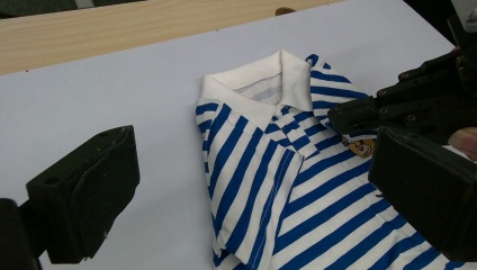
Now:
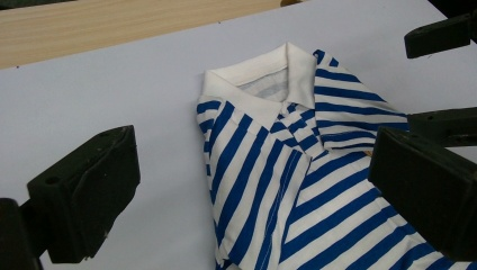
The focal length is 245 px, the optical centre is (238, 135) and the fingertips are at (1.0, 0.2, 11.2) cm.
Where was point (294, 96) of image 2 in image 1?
[287, 99]
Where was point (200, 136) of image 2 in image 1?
[199, 136]
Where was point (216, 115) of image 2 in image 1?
[214, 116]
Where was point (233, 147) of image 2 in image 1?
[230, 146]
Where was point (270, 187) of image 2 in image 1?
[264, 183]
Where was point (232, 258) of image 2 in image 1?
[228, 247]
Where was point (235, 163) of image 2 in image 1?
[232, 161]
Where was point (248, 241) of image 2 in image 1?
[243, 232]
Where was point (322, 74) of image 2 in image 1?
[317, 76]
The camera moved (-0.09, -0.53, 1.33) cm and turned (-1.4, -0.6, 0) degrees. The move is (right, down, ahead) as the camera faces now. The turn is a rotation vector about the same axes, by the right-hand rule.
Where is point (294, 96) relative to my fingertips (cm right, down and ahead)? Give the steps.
Same point in image 1: (287, 99)
Lens distortion: small
With the camera's turn undone = (287, 99) rotated by (1.4, 0.6, 0) degrees = (290, 93)
Disparity in x = 290 - 294 = -4 px, too small to triangulate
Depth by eye ≈ 24.4 cm
Right of the camera = (x - centre x) * depth / focal length = (294 - 238) * 24.4 / 245 = 5.6 cm
Down from the camera = (y - centre y) * depth / focal length = (96 - 135) * 24.4 / 245 = -3.9 cm
From the fingertips = (right, down, depth) - fingertips = (5.6, -3.9, 24.4) - (1.0, 0.2, 11.2) = (4.6, -4.1, 13.2) cm
Between the fingers? no
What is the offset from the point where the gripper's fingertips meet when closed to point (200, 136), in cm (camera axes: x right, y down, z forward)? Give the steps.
Same point in image 1: (199, 136)
Lens distortion: small
With the camera's turn undone = (199, 136) rotated by (1.4, 0.6, 0) degrees = (202, 130)
Disparity in y = 130 - 136 = -6 px, too small to triangulate
Depth by eye ≈ 21.5 cm
Right of the camera = (x - centre x) * depth / focal length = (200 - 238) * 21.5 / 245 = -3.3 cm
Down from the camera = (y - centre y) * depth / focal length = (136 - 135) * 21.5 / 245 = 0.1 cm
From the fingertips = (right, down, depth) - fingertips = (-3.3, 0.1, 21.5) - (1.0, 0.2, 11.2) = (-4.3, -0.1, 10.3) cm
Between the fingers? no
